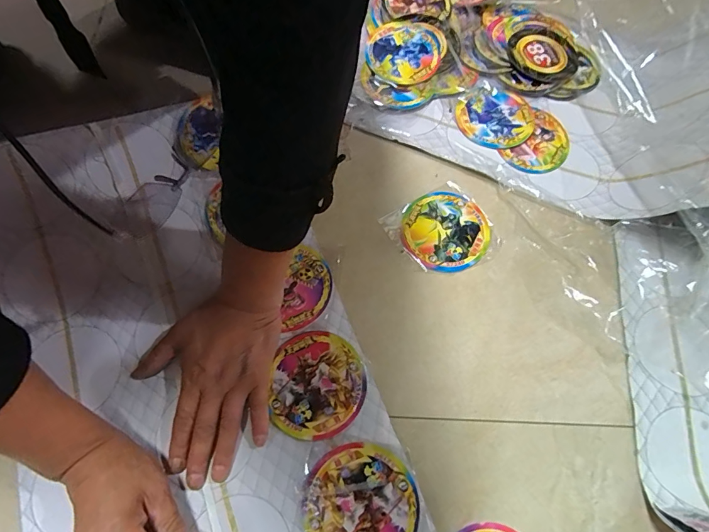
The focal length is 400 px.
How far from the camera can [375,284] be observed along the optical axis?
0.430 m

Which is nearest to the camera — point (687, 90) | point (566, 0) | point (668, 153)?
point (668, 153)

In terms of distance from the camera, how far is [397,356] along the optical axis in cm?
40.0

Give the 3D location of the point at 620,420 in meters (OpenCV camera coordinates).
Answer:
(0.252, 0.146, 0.384)

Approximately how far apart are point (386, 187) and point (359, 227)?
0.211 feet

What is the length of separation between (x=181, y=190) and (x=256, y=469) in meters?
0.296

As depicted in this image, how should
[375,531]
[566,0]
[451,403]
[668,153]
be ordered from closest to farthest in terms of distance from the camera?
1. [375,531]
2. [451,403]
3. [668,153]
4. [566,0]

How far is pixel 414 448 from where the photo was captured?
36.8 centimetres

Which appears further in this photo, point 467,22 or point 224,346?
point 467,22

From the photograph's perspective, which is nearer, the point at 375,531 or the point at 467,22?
the point at 375,531

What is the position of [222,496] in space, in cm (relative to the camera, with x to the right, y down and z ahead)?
(-11.4, 19.8, 34.7)

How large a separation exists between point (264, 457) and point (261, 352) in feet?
0.301

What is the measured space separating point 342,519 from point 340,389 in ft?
0.340

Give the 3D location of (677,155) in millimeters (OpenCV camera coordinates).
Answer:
(335, -115, 420)

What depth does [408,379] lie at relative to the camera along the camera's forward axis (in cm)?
39.2

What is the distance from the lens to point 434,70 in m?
0.525

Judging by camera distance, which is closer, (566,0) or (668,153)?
(668,153)

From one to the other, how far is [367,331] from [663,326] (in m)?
0.303

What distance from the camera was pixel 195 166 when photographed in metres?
0.456

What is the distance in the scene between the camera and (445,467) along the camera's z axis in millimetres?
364

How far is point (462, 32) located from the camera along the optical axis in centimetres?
56.1

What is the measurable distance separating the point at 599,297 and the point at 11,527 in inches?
22.92

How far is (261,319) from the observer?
0.379 metres
